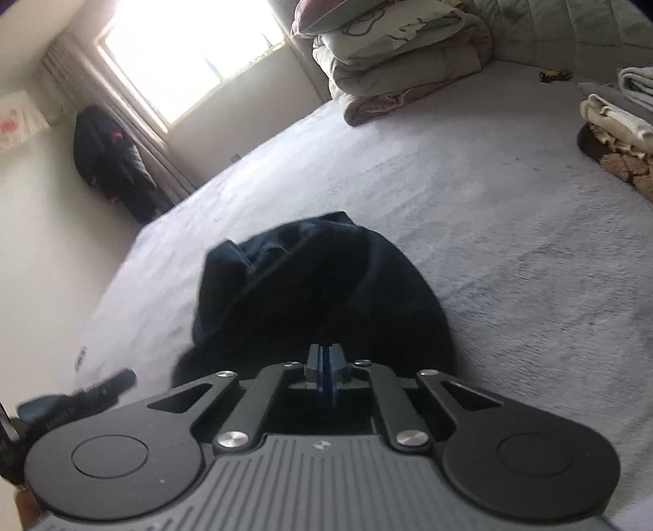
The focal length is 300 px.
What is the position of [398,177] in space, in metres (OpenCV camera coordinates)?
(0.125, -0.160, 0.466)

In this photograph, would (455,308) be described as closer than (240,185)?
Yes

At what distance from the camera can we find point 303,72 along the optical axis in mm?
1985

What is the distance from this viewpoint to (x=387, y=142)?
59.4 centimetres

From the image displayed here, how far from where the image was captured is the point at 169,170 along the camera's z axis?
220.4cm

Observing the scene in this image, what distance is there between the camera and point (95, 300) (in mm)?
1689

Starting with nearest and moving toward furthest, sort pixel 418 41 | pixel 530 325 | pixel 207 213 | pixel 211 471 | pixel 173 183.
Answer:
1. pixel 211 471
2. pixel 530 325
3. pixel 418 41
4. pixel 207 213
5. pixel 173 183

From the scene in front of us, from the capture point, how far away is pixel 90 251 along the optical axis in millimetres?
1770

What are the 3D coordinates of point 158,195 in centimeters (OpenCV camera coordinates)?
(-139.2, -68.7, 223.8)

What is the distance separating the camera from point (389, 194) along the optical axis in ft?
1.48

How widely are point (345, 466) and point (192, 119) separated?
8.870 ft

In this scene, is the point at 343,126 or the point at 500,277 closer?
the point at 500,277

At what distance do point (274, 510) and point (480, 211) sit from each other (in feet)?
1.18

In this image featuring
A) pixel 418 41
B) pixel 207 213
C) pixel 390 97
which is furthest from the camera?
pixel 207 213

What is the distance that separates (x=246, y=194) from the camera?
903mm

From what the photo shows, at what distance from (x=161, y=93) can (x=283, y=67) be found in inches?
42.68

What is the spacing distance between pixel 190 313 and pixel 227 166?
2.22m

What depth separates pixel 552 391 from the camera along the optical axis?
0.16 metres

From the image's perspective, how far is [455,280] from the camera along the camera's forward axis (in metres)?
0.28

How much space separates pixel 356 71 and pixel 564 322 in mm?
768

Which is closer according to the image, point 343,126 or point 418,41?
point 418,41

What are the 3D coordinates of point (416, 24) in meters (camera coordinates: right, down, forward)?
(0.234, -0.628, 0.533)

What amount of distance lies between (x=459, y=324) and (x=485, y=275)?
0.189 ft
